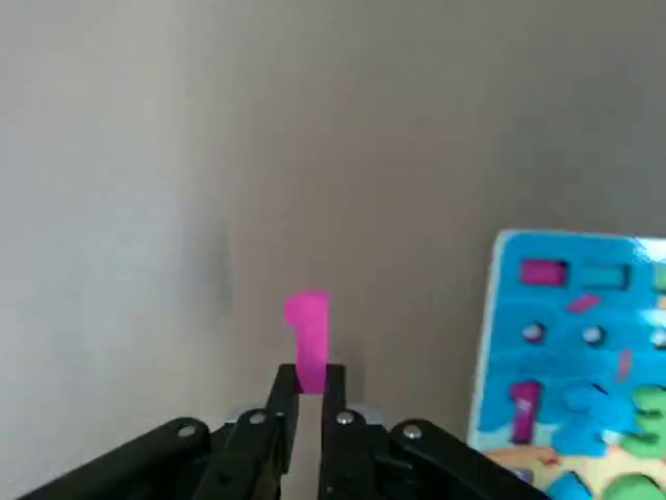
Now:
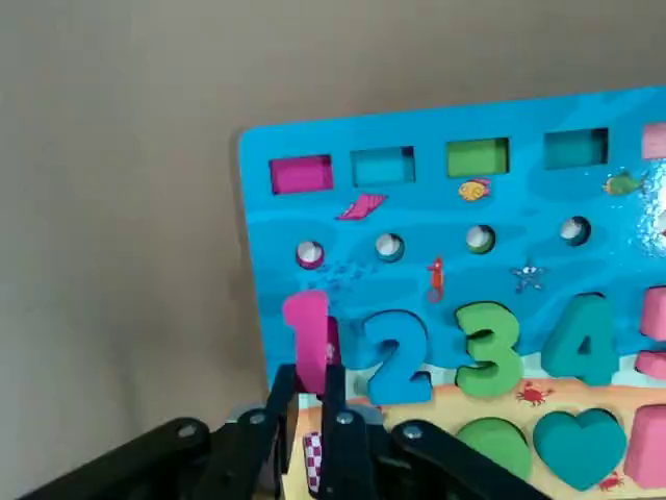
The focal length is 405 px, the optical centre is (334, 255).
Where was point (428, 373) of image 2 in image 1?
[605, 435]
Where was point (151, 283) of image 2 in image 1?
[392, 333]
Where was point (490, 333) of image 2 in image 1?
[658, 412]
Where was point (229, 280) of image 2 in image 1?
[457, 340]
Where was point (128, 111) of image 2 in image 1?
[410, 196]
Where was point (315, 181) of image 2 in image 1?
[552, 278]
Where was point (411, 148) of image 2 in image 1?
[630, 266]
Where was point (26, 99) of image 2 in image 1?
[327, 172]
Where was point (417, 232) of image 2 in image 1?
[618, 328]
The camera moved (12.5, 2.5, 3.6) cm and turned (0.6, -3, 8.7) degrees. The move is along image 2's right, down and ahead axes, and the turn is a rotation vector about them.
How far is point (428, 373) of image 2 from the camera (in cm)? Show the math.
Match in image 1: (605, 435)
Lens distortion: small
Corrected for the turn = (605, 435) rotated by (-0.6, 3, -8.7) degrees = (664, 401)
Parallax in x = 664 - 428 = 236 px
Pixels from centre = 664 - 334 = 330 px
Depth = (focal length * move right - pixels from centre * move ahead) / parallax = (405 * 12.5 - 330 * 3.6) / 236 = (5062.5 - 1188) / 236 = 3874.5 / 236 = 16.4 cm
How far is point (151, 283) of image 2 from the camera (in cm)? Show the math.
Match in image 1: (392, 333)
Lens distortion: small
Corrected for the turn = (392, 333) rotated by (-0.6, 3, -8.7) degrees = (426, 327)
Parallax in x = 426 - 151 = 275 px
Pixels from centre = 426 - 334 = 92 px
Depth = (focal length * move right - pixels from centre * move ahead) / parallax = (405 * 12.5 - 92 * 3.6) / 275 = (5062.5 - 331.2) / 275 = 4731.3 / 275 = 17.2 cm
